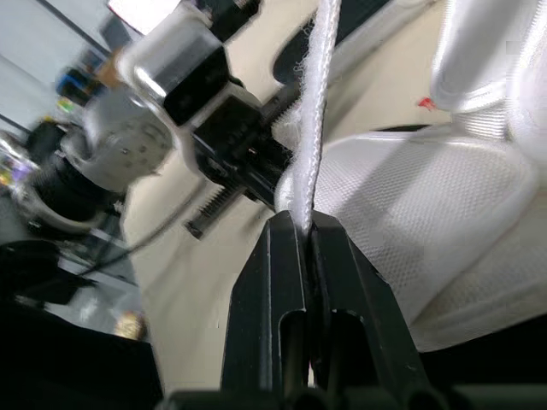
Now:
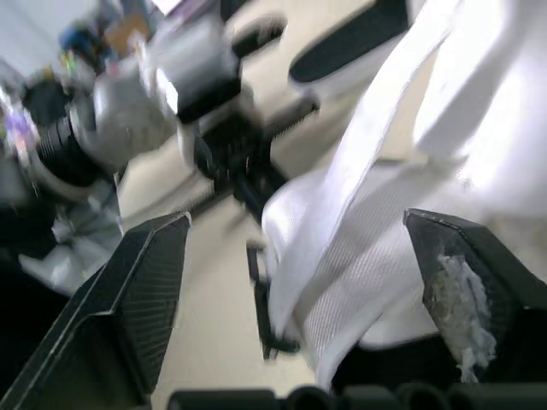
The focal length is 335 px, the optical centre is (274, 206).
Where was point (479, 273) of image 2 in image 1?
on the gripper
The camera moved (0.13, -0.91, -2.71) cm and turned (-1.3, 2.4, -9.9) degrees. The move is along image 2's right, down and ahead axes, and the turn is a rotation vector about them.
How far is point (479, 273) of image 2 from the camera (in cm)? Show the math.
Same point in image 1: it moves with the camera, so can't triangulate
Estimated depth: about 6.8 cm
